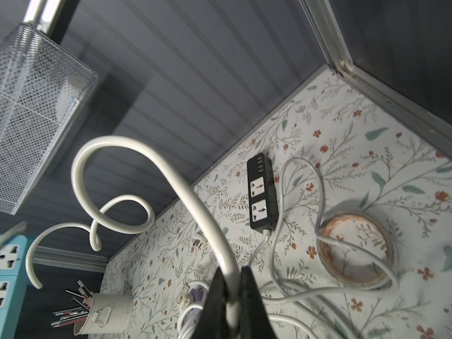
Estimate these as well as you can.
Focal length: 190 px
I need the black power strip located at <262, 208> at the pen bucket located at <108, 318>. Do I move it left or right in the picture? Answer in JSON. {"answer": "left"}
Which direction in the image, down or up, should the black power strip located at <262, 208> be moved toward the pen bucket located at <108, 318>? Answer in JSON. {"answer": "down"}
Which direction, right or left, gets the black power strip located at <262, 208> over to the blue power strip located at <9, 273>? Answer in JSON. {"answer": "left"}
Quick check: is the black power strip located at <262, 208> less than 100 mm wide? Answer in JSON. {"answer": true}
With the black power strip located at <262, 208> as the fixed target, is the blue power strip located at <9, 273> moved down or up in the image? Answer in JSON. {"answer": "up"}
Thinking about the pen bucket located at <108, 318>, would the blue power strip located at <9, 273> need to go farther away from the camera or closer to the camera to end up in the same spot? Answer in JSON. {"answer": "farther"}
